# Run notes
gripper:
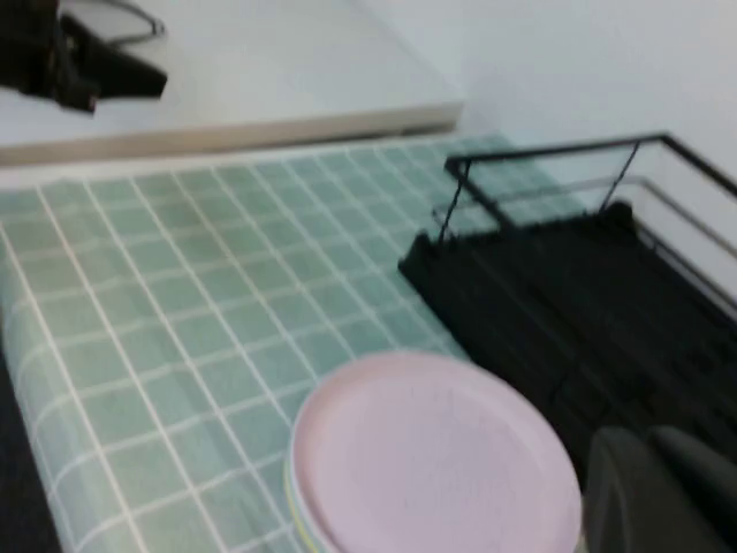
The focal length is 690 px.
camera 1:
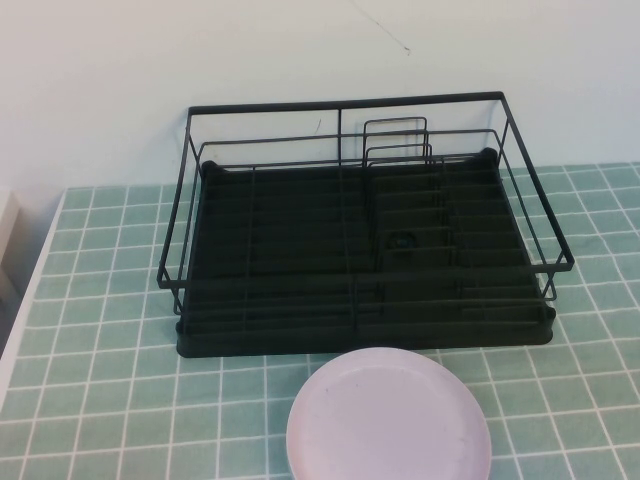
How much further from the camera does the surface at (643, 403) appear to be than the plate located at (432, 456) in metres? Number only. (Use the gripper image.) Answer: 0.090
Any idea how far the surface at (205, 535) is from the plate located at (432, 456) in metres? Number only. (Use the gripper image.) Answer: 0.159
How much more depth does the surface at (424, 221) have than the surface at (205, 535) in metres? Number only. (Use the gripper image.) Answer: 0.281
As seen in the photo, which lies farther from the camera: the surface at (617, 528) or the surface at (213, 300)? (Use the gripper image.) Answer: surface at (213, 300)
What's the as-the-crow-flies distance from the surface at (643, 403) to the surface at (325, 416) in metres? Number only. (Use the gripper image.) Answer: 0.269
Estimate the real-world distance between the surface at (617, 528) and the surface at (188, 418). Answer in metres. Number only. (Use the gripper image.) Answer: 0.405
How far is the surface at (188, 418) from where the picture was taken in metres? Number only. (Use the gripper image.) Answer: 0.466
